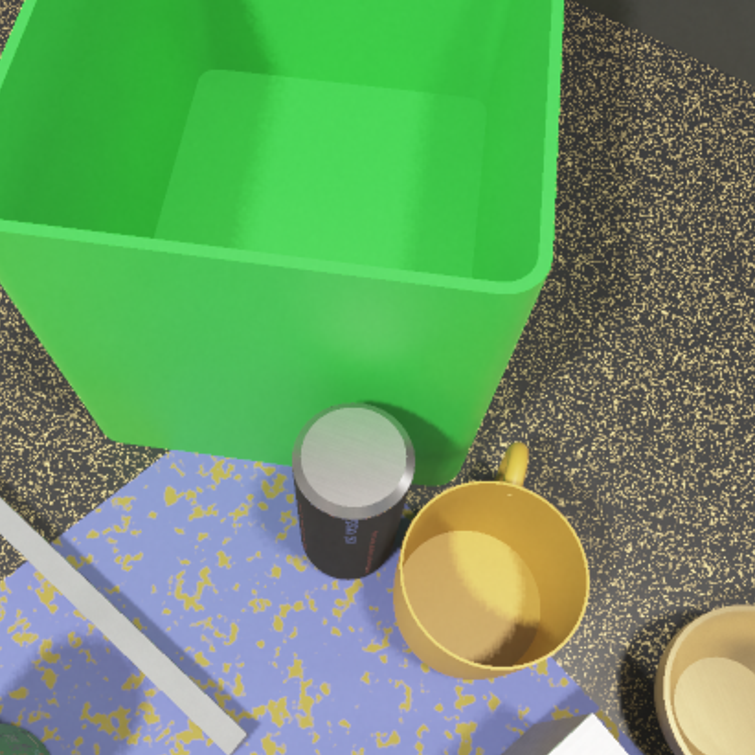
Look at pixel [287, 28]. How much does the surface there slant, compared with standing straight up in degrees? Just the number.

0

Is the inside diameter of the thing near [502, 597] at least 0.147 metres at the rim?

No

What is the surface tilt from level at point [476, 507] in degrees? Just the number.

88

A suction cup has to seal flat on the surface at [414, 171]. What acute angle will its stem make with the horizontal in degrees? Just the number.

90

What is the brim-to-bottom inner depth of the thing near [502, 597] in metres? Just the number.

0.080

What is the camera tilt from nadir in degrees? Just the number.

26

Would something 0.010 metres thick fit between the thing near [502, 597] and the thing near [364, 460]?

No

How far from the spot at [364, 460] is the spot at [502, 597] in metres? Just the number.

0.158

